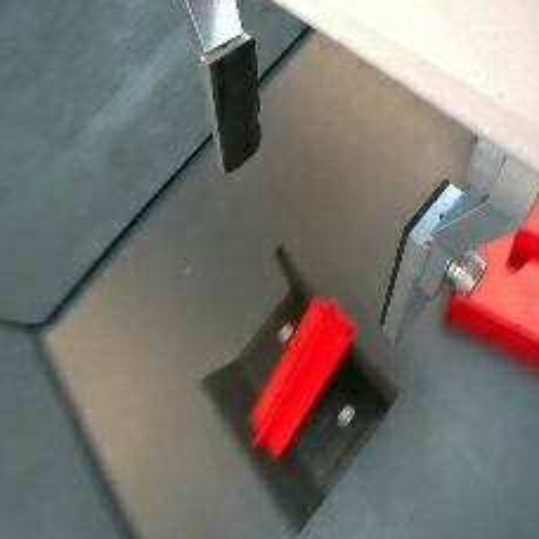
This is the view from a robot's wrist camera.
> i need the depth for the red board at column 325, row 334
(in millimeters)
~254 mm.
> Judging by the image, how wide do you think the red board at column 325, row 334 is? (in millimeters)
~39 mm.
